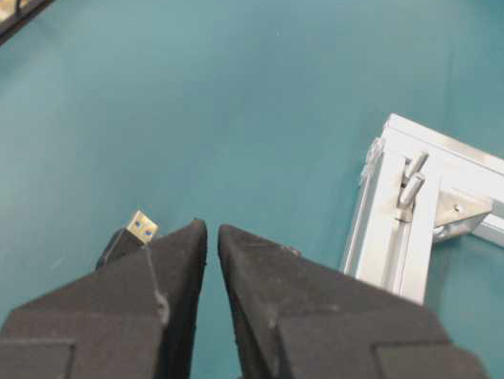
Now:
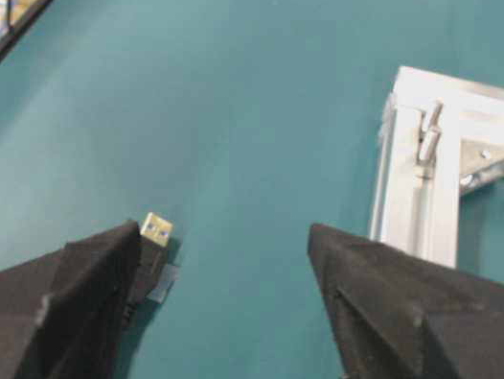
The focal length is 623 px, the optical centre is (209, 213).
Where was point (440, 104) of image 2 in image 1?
[426, 153]
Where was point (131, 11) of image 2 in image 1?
[140, 17]
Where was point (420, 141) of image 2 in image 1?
[402, 186]
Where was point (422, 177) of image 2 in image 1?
[399, 219]
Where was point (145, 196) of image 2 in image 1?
[132, 196]
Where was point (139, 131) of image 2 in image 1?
[134, 133]
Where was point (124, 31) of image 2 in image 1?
[130, 34]
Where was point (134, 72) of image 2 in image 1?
[136, 76]
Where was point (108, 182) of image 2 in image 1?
[98, 177]
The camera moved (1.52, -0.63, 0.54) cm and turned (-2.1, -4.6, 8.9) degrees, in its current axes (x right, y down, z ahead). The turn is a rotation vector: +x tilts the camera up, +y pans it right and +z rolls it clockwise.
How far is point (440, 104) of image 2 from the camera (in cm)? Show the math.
Match in image 1: (426, 153)
Lens distortion: small
Without the rotation = (426, 153) rotated by (2.1, 4.6, -8.9) degrees = (471, 90)
Disparity in x = 471 − 440 = 31 px
Pixels from centre = 471 − 209 = 262 px
Depth = (focal length × move right − pixels from centre × move ahead) / disparity = (623 × 1.52 − 262 × 0.54) / 31 = (946.96 − 141.48) / 31 = 805.48 / 31 = 26.0 cm
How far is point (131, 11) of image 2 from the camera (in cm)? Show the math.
Match in image 1: (140, 17)
Lens distortion: small
Without the rotation = (140, 17) rotated by (2.1, 4.6, -8.9) degrees = (158, 3)
Disparity in x = 158 − 131 = 27 px
Pixels from centre = 158 − 209 = -51 px
Depth = (focal length × move right − pixels from centre × move ahead) / disparity = (623 × 1.52 − (-51) × 0.54) / 27 = (946.96 − (-27.54)) / 27 = 974.5 / 27 = 36.1 cm
